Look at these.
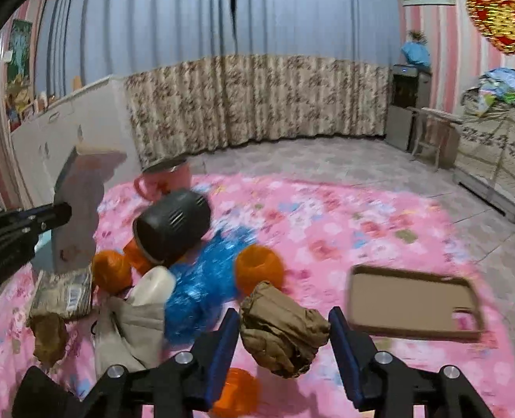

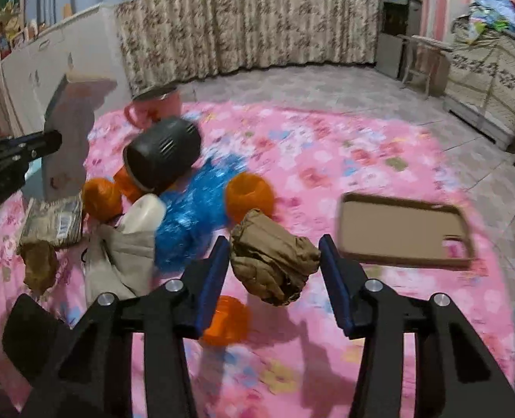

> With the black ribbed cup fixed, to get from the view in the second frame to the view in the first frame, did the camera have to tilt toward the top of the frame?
yes
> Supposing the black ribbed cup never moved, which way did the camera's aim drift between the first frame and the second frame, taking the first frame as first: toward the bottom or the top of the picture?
the bottom
